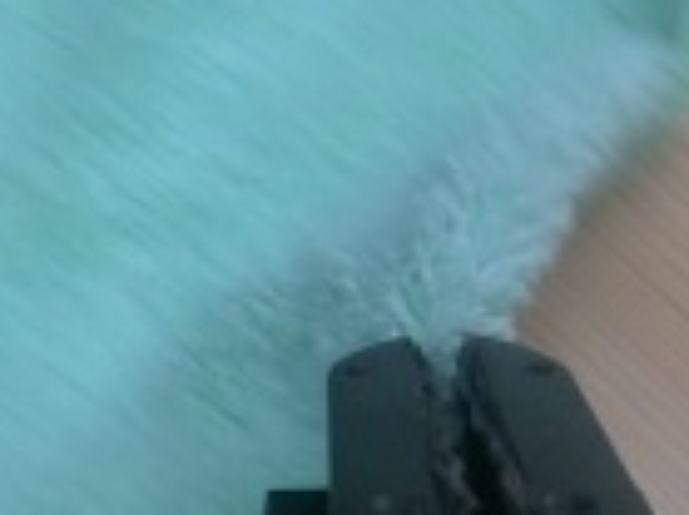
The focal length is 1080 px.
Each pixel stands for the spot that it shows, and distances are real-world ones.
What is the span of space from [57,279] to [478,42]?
0.081 m

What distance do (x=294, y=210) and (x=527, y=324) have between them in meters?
0.041

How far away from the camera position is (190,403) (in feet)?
0.518

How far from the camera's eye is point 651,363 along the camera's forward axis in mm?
167

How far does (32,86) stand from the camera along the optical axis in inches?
7.77

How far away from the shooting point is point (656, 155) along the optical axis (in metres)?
0.187

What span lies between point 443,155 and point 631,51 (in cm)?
3.9

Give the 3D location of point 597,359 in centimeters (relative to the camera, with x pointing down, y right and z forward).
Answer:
(1.6, 3.9, 16.7)

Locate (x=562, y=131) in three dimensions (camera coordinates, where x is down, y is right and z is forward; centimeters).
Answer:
(-2.0, 3.5, 17.7)

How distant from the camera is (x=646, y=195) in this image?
0.601ft

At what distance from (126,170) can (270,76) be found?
0.030 metres

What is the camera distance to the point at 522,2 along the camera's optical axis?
0.631ft

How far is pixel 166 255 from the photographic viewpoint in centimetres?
17.4

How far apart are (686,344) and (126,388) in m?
0.087

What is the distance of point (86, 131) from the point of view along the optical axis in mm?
190

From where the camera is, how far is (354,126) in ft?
0.599

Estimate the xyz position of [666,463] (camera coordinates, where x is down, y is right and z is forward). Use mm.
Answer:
(31, 48, 158)
